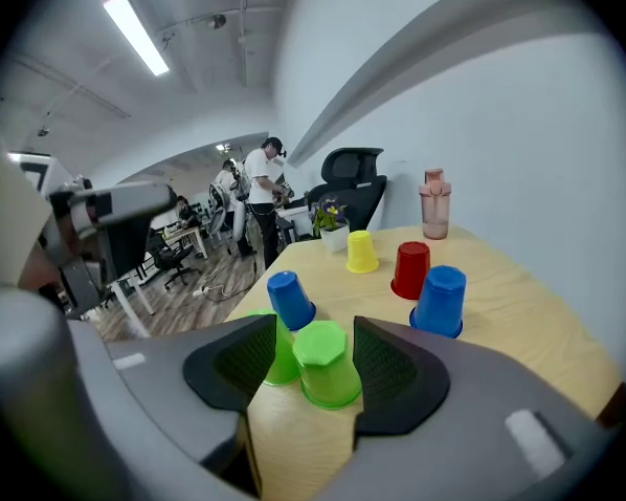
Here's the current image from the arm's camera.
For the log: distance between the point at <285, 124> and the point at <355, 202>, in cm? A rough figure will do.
They're about 201 centimeters apart.
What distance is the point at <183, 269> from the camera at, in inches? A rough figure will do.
About 91 inches from the camera.
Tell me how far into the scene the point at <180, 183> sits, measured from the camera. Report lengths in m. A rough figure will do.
Maybe 3.64 meters.
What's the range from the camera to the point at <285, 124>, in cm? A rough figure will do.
The depth is 187 centimeters.
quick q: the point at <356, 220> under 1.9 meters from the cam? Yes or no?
Yes.
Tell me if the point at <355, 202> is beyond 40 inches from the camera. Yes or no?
No.
